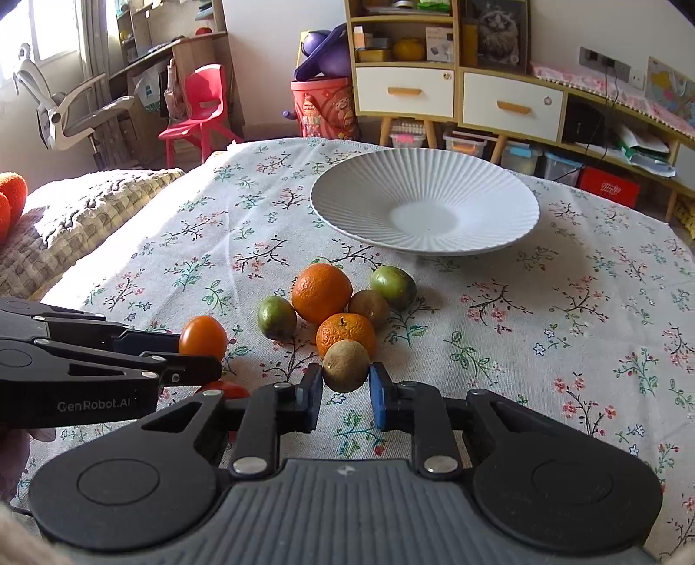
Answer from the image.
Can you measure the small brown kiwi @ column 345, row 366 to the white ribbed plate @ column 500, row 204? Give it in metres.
0.236 m
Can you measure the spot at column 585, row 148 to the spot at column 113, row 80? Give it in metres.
2.512 m
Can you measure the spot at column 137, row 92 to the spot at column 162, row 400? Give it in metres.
2.065 m
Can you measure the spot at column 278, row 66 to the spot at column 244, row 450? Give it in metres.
1.720 m
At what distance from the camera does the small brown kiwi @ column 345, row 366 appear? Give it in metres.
0.134 m
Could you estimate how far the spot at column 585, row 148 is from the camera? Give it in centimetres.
83.2 cm
